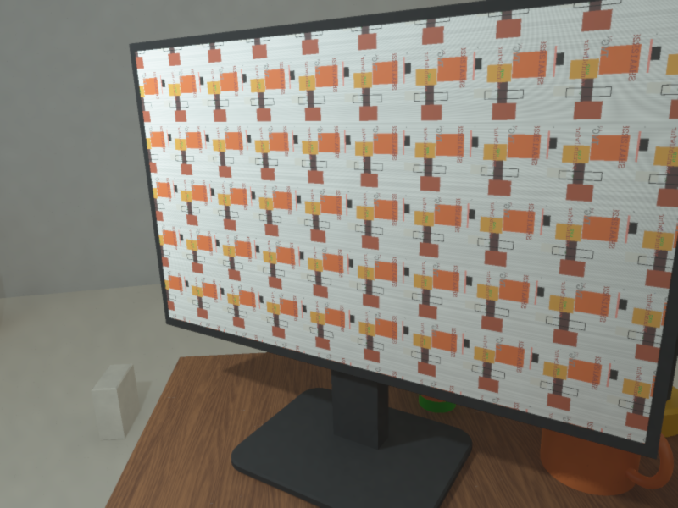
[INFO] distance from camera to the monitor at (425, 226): 44.8 centimeters
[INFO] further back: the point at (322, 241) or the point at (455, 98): The point at (322, 241)
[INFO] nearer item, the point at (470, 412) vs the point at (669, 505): The point at (669, 505)
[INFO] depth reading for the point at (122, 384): 182.0 centimeters
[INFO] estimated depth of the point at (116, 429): 180.8 centimeters
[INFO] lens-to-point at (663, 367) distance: 38.0 centimeters
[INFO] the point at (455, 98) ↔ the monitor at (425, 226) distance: 10.6 centimeters
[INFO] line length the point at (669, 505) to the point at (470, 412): 21.1 centimeters
